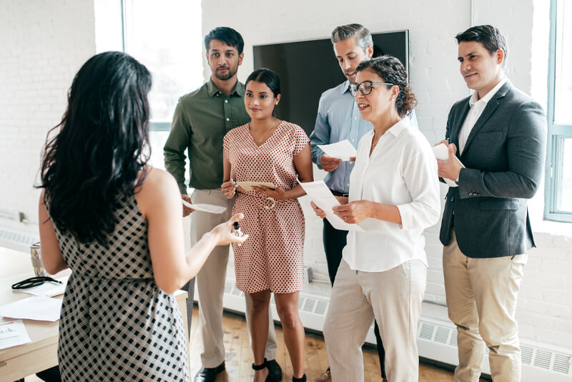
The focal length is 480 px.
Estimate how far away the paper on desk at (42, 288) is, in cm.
208.0
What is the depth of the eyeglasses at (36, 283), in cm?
214.6
